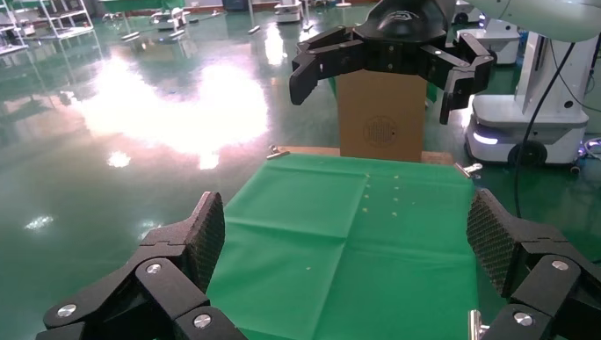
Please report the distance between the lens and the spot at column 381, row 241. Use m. 0.766
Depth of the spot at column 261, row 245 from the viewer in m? 0.785
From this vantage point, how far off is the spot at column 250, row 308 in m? 0.654
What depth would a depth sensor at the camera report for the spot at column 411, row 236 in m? 0.767
